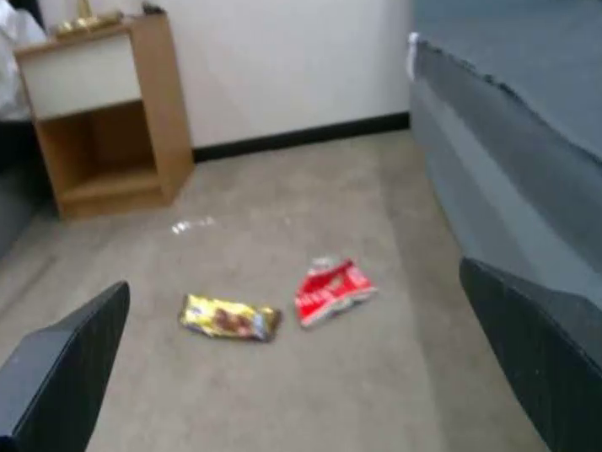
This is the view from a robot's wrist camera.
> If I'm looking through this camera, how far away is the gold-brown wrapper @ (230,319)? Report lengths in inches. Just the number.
31.7
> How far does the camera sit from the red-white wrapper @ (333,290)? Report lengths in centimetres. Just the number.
81.5
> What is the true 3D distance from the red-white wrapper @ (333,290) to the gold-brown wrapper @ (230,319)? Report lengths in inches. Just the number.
8.0
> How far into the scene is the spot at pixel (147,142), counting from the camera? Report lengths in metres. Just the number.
1.565
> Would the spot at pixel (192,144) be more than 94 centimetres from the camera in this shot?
Yes.
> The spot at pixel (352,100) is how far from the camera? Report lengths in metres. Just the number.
1.521
